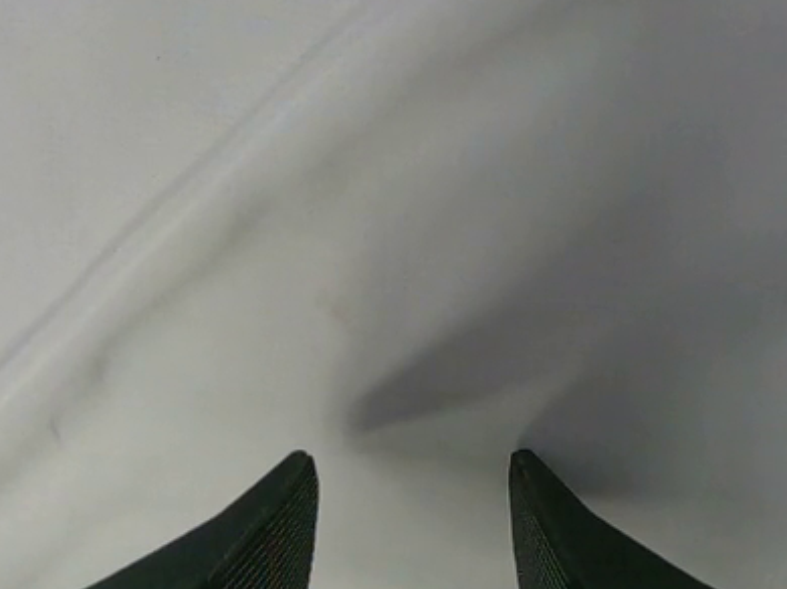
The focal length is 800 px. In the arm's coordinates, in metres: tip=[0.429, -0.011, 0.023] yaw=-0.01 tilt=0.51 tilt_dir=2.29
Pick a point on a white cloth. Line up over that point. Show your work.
White cloth: pixel (670, 186)
Where the gripper would land: (422, 448)
Offset right in the picture ≈ 0.040 m
Offset up in the picture ≈ 0.056 m
Picture right, in the arm's axes = (cos(yaw), sin(yaw)) = (cos(-0.01), sin(-0.01)) = (1.000, -0.010)
Picture up, in the arm's axes = (-sin(yaw), cos(yaw)) = (0.010, 1.000)
Move = offset right × picture right + offset up × picture up = 0.040 × (1.000, -0.010) + 0.056 × (0.010, 1.000) = (0.041, 0.056) m
New position = tip + move = (0.429, -0.011) + (0.041, 0.056) = (0.470, 0.045) m
Length of the move = √(0.041² + 0.056²) = 0.069 m
Lined up already (within 0.02 m)? 0.069 ≥ 0.02, so no
